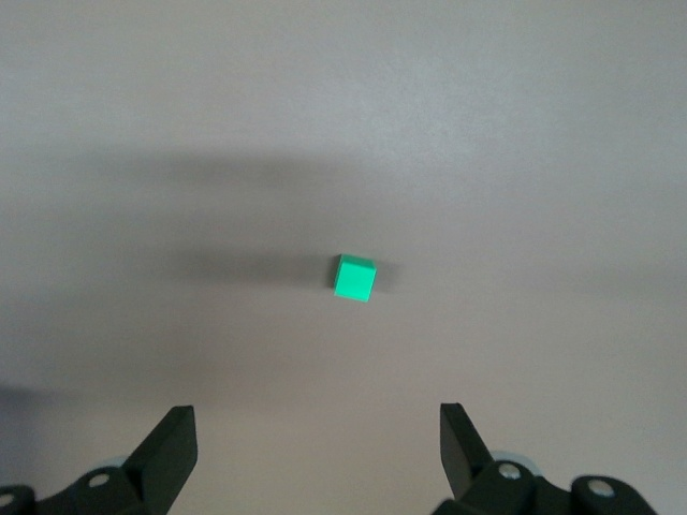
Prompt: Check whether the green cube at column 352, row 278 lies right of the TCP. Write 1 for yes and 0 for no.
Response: 1

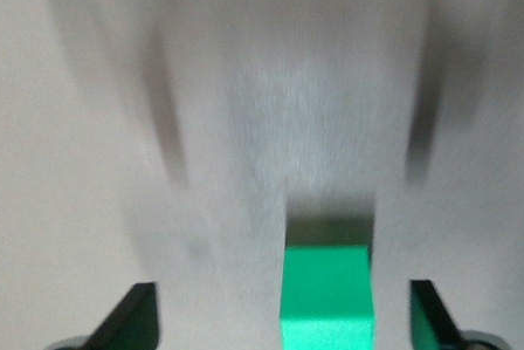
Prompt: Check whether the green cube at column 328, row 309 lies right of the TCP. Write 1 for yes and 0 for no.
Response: 1

